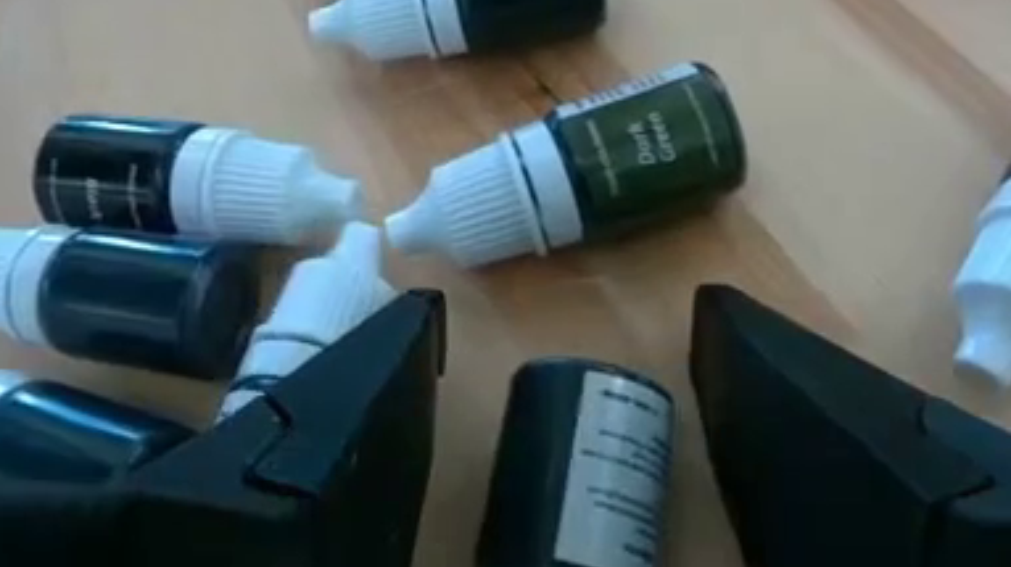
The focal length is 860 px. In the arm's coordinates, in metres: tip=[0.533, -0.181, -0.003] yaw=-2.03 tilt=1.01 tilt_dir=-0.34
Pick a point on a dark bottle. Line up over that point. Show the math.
Dark bottle: pixel (133, 301)
Going straight down, the gripper lands at: (573, 333)
Error right in the image ≈ -0.052 m
Error up in the image ≈ 0.000 m
Image right, in the arm's axes = (cos(yaw), sin(yaw)) = (cos(-2.03), sin(-2.03)) = (-0.443, -0.896)
Image up, in the arm's axes = (-sin(yaw), cos(yaw)) = (0.896, -0.443)
Move = error right × image right + error up × image up = -0.052 × (-0.443, -0.896) + 0.000 × (0.896, -0.443) = (0.023, 0.047) m
Target = tip + move = (0.533, -0.181) + (0.023, 0.047) = (0.556, -0.134) m
Length of the move = √(0.023² + 0.047²) = 0.052 m
Lined up before the move (within 0.02 m)? 0.052 ≥ 0.02, so no
